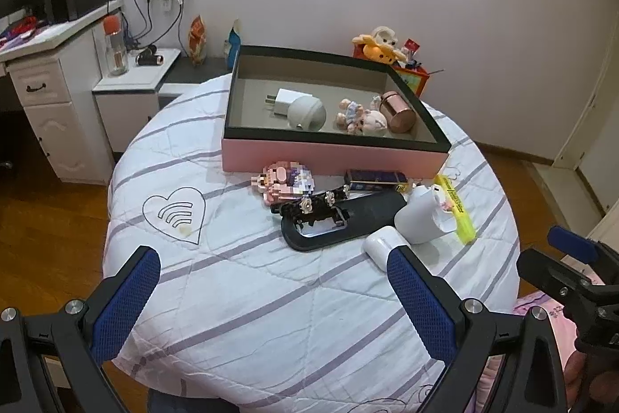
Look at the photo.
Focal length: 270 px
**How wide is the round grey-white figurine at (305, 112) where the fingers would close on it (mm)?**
44 millimetres

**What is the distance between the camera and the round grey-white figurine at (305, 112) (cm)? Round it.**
29 centimetres

